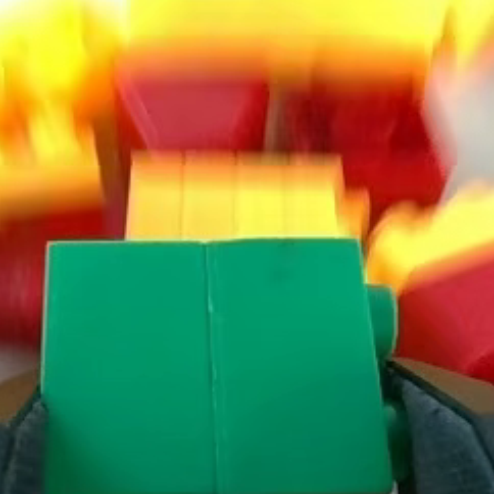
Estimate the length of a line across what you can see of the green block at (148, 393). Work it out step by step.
Physical size: about 1.8 cm
Edges: (44, 398), (211, 391)
Size in pixels = sqrt((211 - 44)^2 + (398 - 391)^2) = 167 px
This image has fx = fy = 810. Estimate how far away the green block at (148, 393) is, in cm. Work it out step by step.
Depth = focal length * physical size / size in pixels = 810 * 1.8 / 167 = 8.7 cm
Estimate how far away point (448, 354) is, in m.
0.13
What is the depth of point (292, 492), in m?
0.09
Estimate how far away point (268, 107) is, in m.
0.17
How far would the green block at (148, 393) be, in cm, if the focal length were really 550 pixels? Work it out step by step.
Depth = focal length * physical size / size in pixels = 550 * 1.8 / 167 = 5.9 cm
